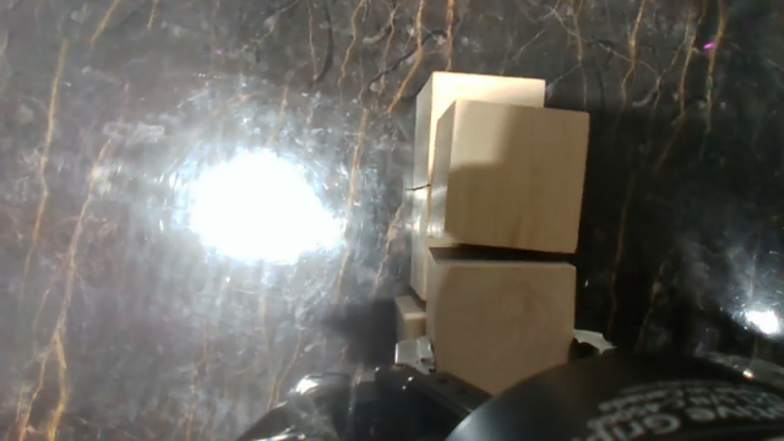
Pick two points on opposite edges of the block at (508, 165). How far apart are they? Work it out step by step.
True size: about 5.0 cm
Edges: (500, 247), (515, 106)
Size in the image = sqrt((515 - 500)^2 + (247 - 106)^2) = 142 px
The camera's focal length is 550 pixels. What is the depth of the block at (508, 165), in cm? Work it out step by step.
Distance = focal length * true size / size in the image = 550 * 5.0 / 142 = 19.4 cm
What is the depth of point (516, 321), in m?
0.194
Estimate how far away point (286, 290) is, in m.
0.282
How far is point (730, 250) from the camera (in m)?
0.309
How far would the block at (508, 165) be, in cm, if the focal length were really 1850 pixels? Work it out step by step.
Distance = focal length * true size / size in the image = 1850 * 5.0 / 142 = 65.1 cm
